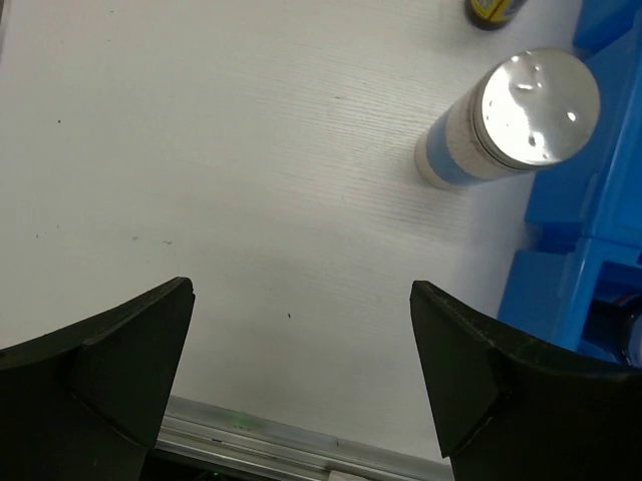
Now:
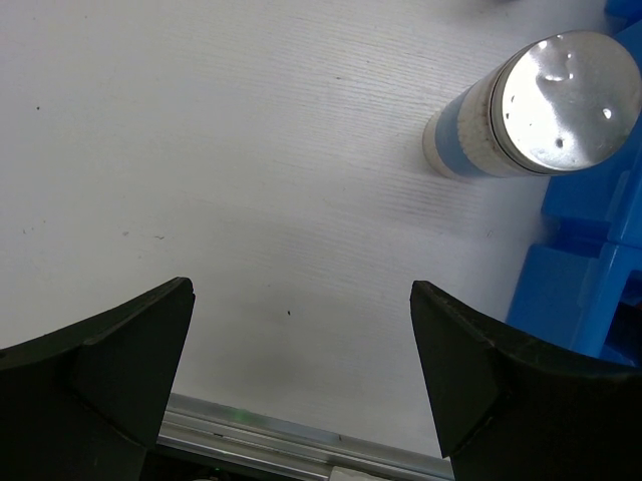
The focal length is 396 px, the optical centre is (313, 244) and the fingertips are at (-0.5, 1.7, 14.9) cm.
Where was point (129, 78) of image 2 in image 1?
[146, 94]
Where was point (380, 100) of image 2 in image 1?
[376, 118]
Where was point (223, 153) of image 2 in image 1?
[230, 164]
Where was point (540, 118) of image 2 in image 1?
[515, 120]
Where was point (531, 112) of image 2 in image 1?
[507, 115]
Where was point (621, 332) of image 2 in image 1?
[600, 328]
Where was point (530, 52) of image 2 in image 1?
[504, 65]
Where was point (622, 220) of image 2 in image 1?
[593, 216]
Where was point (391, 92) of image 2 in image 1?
[386, 111]
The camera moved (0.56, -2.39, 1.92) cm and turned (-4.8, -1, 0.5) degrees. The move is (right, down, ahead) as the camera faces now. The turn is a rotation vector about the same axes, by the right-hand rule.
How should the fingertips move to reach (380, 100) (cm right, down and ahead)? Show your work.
Match in image 1: (376, 118)
Lens distortion: small
With the camera's turn undone = (376, 118) rotated by (4.8, 1, -0.5) degrees = (384, 79)
Parallax in y = 79 - 100 = -21 px
Pixels from centre = 79 - 244 = -165 px
Depth = (focal length * move down - pixels from centre * move ahead) / parallax = (396 * (-2.39) - (-165) * 1.92) / (-21) = (-946.44 - (-316.8)) / (-21) = -629.64 / (-21) = 30.0 cm
Right of the camera = (x - centre x) * depth / focal length = (380 - 313) * 30.0 / 396 = 5.1 cm
Down from the camera = (y - centre y) * depth / focal length = (100 - 244) * 30.0 / 396 = -10.9 cm
Offset = (right, down, depth) - fingertips = (5.1, -10.9, 30.0) - (-0.5, 1.7, 14.9) = (5.6, -12.6, 15.1) cm
Is that point where the fingertips would close? no
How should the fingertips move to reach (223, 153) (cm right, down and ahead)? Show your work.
Match in image 1: (230, 164)
Lens distortion: small
With the camera's turn undone = (230, 164) rotated by (4.8, 1, -0.5) degrees = (235, 130)
Parallax in y = 130 - 153 = -23 px
Pixels from centre = 130 - 244 = -114 px
Depth = (focal length * move down - pixels from centre * move ahead) / parallax = (396 * (-2.39) - (-114) * 1.92) / (-23) = (-946.44 - (-218.88)) / (-23) = -727.56 / (-23) = 31.6 cm
Right of the camera = (x - centre x) * depth / focal length = (223 - 313) * 31.6 / 396 = -7.2 cm
Down from the camera = (y - centre y) * depth / focal length = (153 - 244) * 31.6 / 396 = -7.3 cm
Offset = (right, down, depth) - fingertips = (-7.2, -7.3, 31.6) - (-0.5, 1.7, 14.9) = (-6.7, -9.0, 16.7) cm
Is that point where the fingertips would close? no
